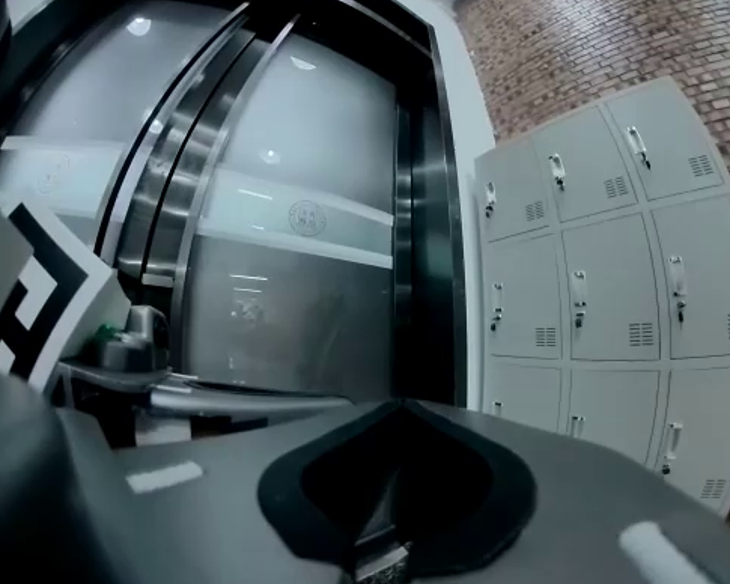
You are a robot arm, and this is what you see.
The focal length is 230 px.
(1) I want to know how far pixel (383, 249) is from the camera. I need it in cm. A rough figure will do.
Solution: 88 cm
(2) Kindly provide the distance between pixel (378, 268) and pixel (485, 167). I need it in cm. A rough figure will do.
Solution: 65 cm
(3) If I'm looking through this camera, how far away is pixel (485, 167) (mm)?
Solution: 824 mm
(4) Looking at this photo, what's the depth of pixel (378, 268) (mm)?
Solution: 859 mm
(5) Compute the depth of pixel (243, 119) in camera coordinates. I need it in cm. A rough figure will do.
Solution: 66 cm
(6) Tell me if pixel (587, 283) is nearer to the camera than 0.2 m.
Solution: no
